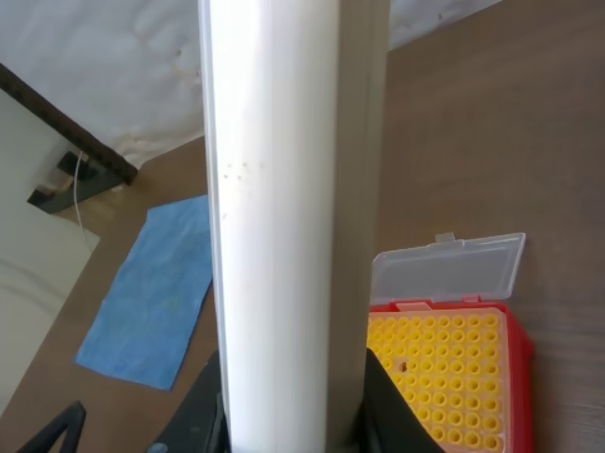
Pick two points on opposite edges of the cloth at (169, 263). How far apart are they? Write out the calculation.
Physical size ~ 30.8 cm
Opposite edges: (121, 379), (196, 198)
Size in pixels = sqrt((196 - 121)**2 + (379 - 198)**2) = 196 px
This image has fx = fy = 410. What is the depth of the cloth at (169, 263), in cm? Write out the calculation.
Depth = focal length * physical size / size in pixels = 410 * 30.8 / 196 = 64.4 cm
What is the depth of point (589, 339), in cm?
25.2
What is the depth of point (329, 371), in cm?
6.8
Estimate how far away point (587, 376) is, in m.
0.242
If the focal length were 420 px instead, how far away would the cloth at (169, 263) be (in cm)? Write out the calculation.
Depth = focal length * physical size / size in pixels = 420 * 30.8 / 196 = 66.0 cm
